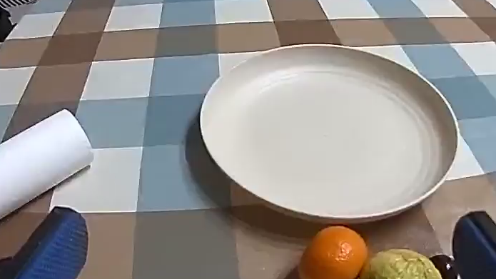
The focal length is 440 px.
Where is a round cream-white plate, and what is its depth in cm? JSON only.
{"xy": [334, 134], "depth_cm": 34.5}
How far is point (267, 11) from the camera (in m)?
0.52
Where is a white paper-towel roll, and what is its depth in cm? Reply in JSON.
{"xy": [24, 166], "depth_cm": 26.3}
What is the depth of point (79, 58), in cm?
43.3
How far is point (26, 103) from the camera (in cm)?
37.0
